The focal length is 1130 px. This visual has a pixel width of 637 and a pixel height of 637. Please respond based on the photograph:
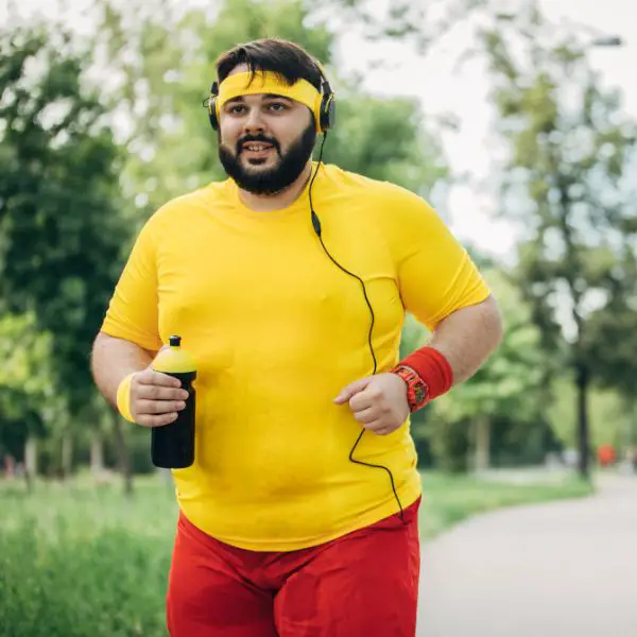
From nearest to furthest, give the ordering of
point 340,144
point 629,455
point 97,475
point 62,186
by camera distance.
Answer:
point 62,186
point 340,144
point 97,475
point 629,455

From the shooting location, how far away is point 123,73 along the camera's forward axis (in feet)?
41.3

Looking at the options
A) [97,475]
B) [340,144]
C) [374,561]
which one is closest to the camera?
[374,561]

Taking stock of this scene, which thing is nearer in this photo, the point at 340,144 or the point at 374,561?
the point at 374,561

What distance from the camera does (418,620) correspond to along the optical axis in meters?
7.66

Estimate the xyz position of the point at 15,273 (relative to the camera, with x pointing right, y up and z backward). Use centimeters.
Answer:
(-253, 38, -941)

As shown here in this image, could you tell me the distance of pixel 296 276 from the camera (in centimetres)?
277

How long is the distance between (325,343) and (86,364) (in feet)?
28.3

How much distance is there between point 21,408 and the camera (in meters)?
11.8

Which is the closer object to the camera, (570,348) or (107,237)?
(107,237)

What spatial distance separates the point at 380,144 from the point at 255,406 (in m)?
14.3

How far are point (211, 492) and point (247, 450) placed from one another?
157 millimetres

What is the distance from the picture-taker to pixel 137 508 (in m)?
11.6

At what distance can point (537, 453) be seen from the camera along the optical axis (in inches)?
2213

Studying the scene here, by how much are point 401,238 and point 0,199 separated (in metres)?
6.53

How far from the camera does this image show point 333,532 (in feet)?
9.06

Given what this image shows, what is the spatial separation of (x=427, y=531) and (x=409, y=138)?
20.3 ft

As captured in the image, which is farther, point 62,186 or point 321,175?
point 62,186

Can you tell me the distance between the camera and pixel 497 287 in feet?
105

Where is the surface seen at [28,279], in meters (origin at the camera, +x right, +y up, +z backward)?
(-2.48, 0.33, -9.61)

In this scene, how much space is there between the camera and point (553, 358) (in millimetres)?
32469

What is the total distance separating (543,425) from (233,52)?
4505 cm

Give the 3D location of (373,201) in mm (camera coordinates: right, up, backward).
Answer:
(142, 304, -2920)
